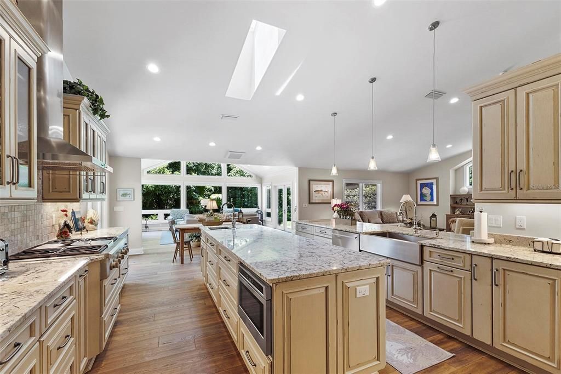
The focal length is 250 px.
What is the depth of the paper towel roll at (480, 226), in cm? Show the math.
Opposite edges: (481, 211), (480, 239)
Actual span ≈ 27.8 cm
Span in pixels = √((481 − 480)² + (239 − 211)²) = 28 px
Distance from the camera = focal length × actual span / span in pixels = 250 × 27.8 / 28 = 248.2 cm
